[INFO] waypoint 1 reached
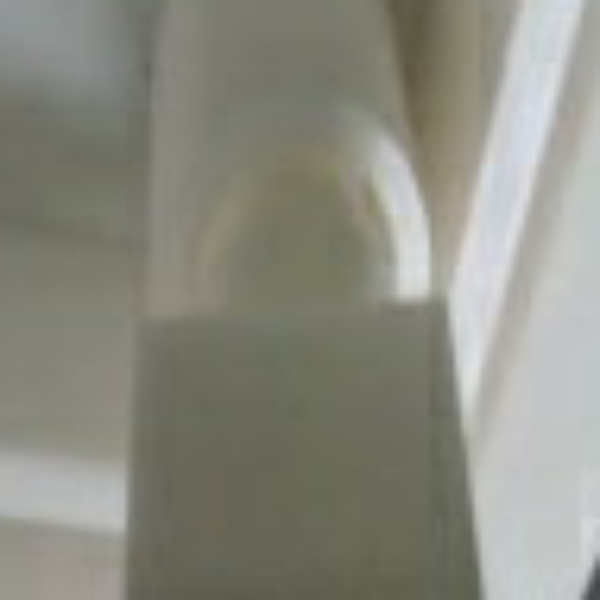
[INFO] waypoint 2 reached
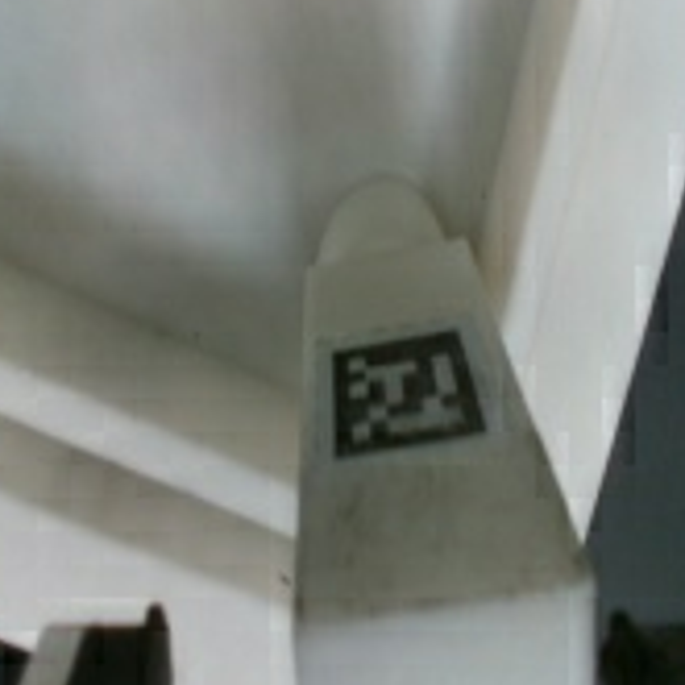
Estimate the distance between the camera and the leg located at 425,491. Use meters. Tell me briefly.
Looks like 0.074 m.
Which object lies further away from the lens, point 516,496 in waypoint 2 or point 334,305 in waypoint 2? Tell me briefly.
It's point 334,305 in waypoint 2.
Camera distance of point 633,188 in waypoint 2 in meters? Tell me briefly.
Point 633,188 in waypoint 2 sits about 0.120 m away.
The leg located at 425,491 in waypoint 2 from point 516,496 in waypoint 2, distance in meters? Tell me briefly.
Just about 0.010 m.
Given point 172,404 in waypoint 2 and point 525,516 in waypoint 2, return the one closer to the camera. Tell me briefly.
Point 525,516 in waypoint 2, by the look of it.
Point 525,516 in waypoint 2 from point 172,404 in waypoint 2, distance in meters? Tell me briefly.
I'd say 0.087 m.
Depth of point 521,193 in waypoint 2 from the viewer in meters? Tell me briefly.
I'd estimate 0.125 m.
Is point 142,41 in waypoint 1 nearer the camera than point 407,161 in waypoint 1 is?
No
